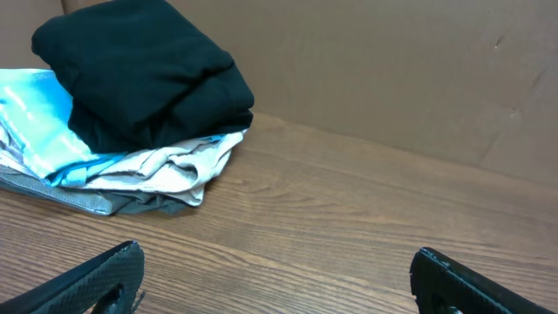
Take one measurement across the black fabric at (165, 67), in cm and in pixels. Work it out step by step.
True size ≈ 18.4 cm
Edges: (65, 88), (228, 54)
Apparent size = √((228 - 65)² + (88 - 54)²) = 167 px
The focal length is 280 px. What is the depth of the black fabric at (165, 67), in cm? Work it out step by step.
Distance from the camera = focal length · true size / apparent size = 280 · 18.4 / 167 = 30.9 cm
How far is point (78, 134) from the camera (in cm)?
29.6
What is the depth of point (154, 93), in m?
0.293
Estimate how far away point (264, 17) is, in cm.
51.5
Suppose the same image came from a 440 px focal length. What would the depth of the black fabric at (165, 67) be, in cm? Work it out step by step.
Distance from the camera = focal length · true size / apparent size = 440 · 18.4 / 167 = 48.5 cm
